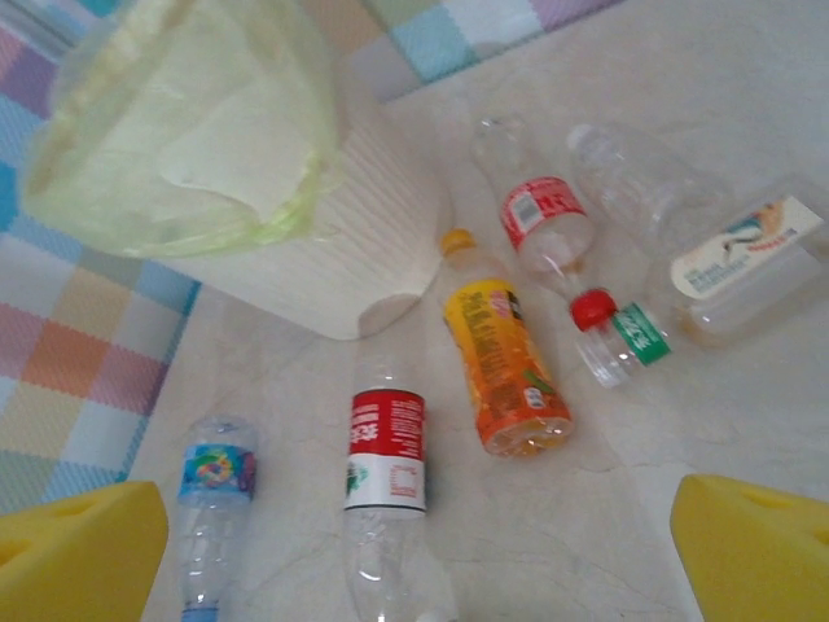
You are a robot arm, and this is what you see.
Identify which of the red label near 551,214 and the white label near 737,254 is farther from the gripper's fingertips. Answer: The red label.
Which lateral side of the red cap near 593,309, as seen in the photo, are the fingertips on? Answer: Left.
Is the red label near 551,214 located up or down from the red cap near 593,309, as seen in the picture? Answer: Up.
